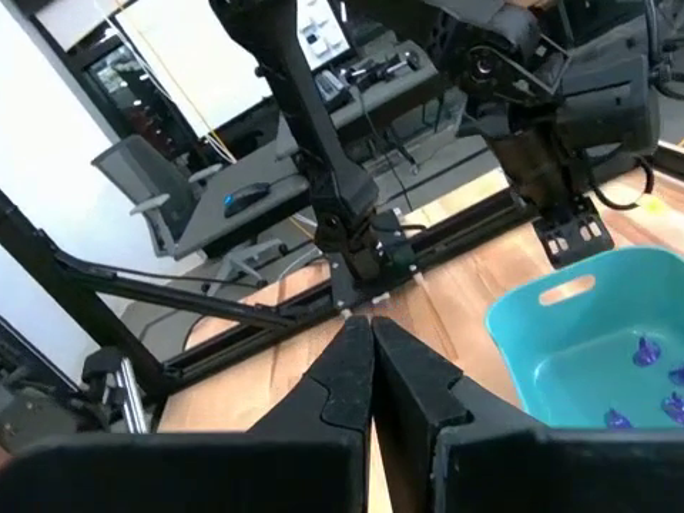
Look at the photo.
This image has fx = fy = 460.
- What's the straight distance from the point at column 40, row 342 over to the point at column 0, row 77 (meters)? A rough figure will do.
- 1.65 m
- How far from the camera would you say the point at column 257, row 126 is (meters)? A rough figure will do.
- 3.16 m
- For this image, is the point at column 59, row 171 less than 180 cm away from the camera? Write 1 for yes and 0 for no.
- 0
